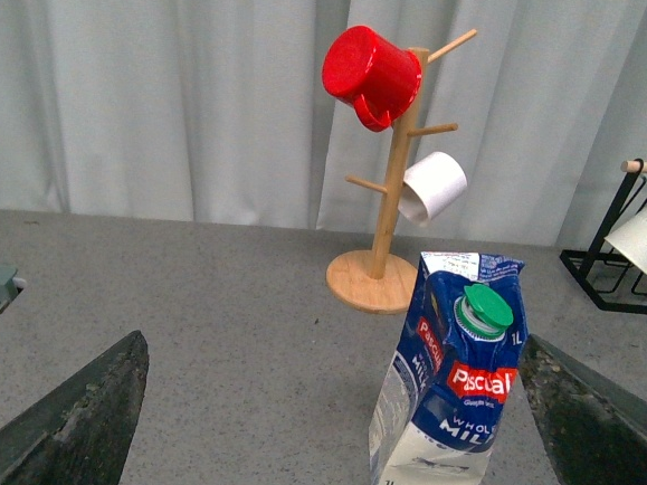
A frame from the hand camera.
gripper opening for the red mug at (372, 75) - 9 cm
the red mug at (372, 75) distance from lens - 40 cm
